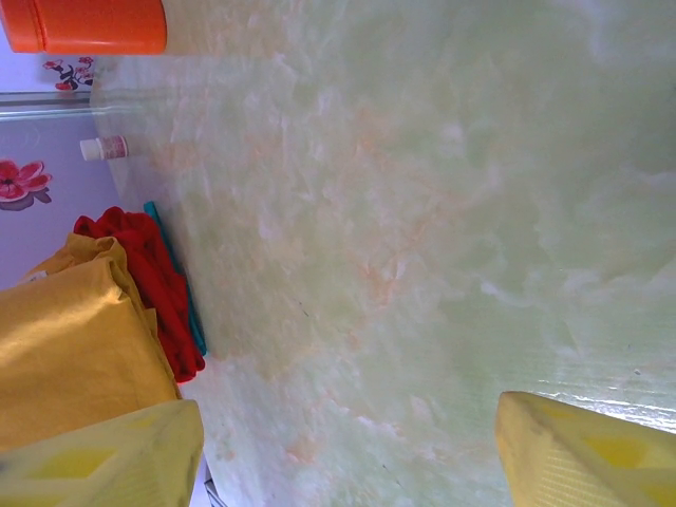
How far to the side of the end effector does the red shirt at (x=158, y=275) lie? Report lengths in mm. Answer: To line the gripper up with the red shirt at (x=158, y=275), it needs to move 211 millimetres to the left.
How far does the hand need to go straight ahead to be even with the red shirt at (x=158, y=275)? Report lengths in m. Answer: Looking down the gripper's axis, the fingertips are behind the red shirt at (x=158, y=275) by 0.348 metres.
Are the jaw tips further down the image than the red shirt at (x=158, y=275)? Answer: Yes.
